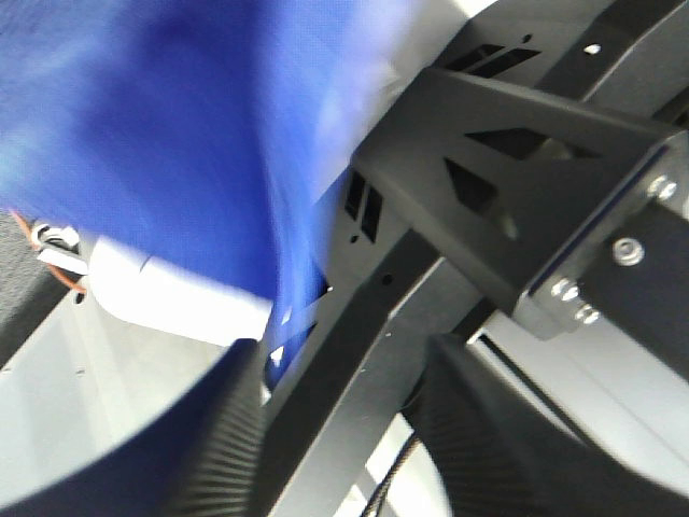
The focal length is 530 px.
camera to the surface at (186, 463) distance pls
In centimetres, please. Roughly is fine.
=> approx. 7cm
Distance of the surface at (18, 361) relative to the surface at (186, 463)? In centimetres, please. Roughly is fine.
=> approx. 109cm
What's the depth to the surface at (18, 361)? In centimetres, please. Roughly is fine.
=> approx. 98cm
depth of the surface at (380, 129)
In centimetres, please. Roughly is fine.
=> approx. 36cm
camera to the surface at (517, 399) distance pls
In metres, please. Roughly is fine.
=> approx. 0.09m
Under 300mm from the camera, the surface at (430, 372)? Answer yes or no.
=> yes
